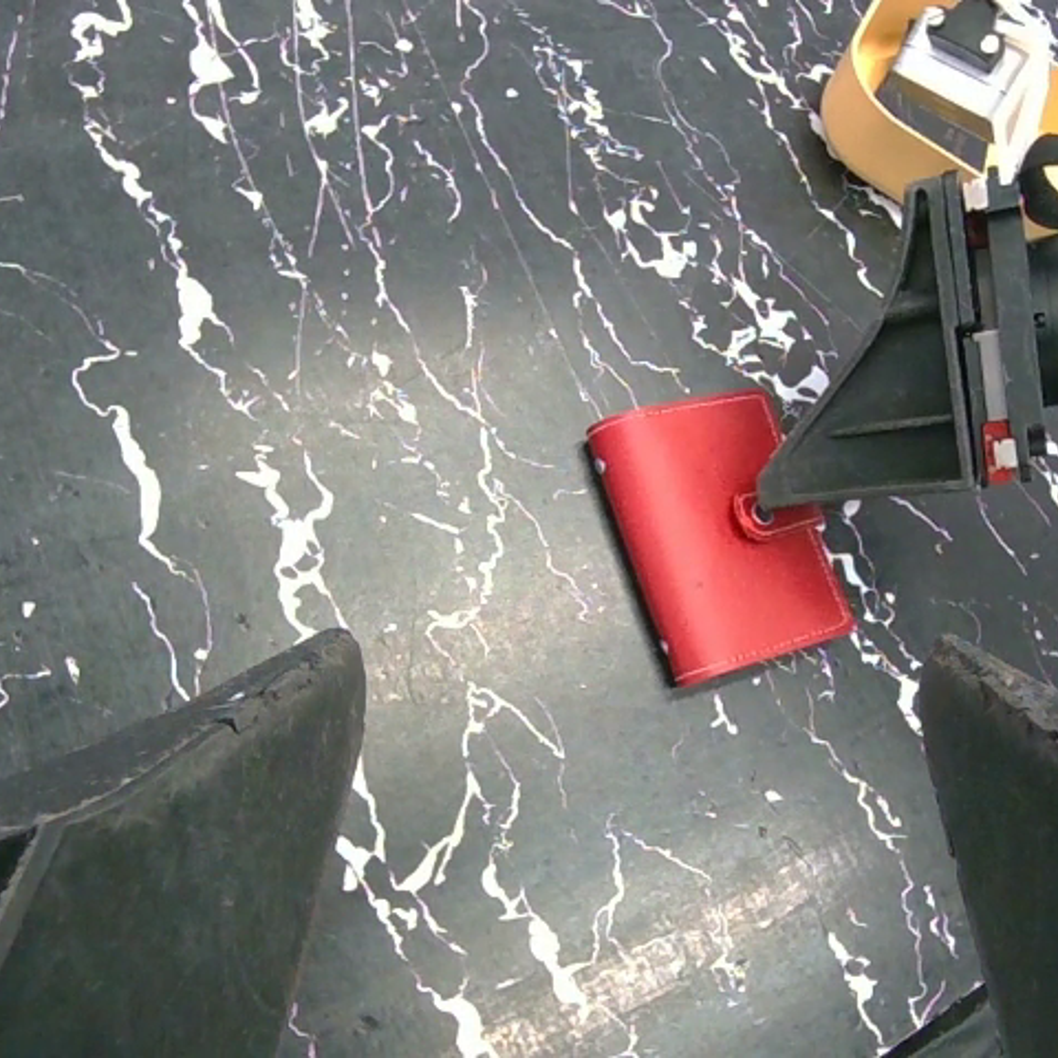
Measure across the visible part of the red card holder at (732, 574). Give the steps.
Actual size: about 10.2 cm
Edges: (677, 403), (768, 658)
Size in the image = sqrt((768 - 677)^2 + (658 - 403)^2) = 271 px
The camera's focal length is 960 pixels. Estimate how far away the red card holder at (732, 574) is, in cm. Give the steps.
Distance from the camera = focal length * actual size / size in the image = 960 * 10.2 / 271 = 36.1 cm
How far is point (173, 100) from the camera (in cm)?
36.6
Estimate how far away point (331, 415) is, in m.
0.346
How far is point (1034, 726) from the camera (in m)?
0.105
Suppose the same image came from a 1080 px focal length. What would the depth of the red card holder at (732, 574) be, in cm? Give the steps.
Distance from the camera = focal length * actual size / size in the image = 1080 * 10.2 / 271 = 40.6 cm
